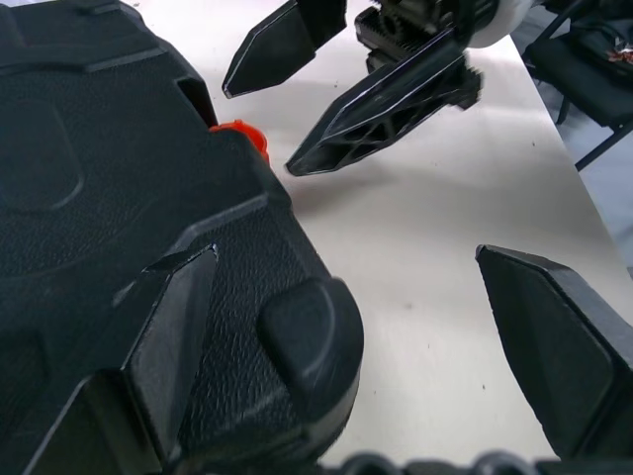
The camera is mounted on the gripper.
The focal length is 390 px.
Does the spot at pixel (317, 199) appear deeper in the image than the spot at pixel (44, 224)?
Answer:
yes
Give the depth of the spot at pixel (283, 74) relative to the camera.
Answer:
181 mm
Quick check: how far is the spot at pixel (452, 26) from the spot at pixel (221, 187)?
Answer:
106 mm
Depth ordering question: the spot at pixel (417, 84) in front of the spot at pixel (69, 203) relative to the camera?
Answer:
no
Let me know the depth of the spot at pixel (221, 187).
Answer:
129 mm
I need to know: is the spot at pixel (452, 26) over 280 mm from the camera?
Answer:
no
